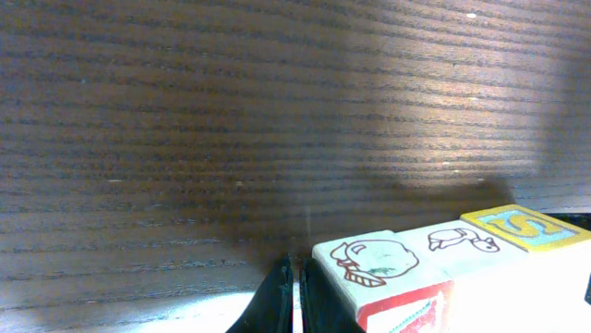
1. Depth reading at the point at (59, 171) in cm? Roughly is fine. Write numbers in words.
seven centimetres
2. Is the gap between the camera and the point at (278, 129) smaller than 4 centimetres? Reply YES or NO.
NO
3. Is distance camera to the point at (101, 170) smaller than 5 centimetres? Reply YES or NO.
NO
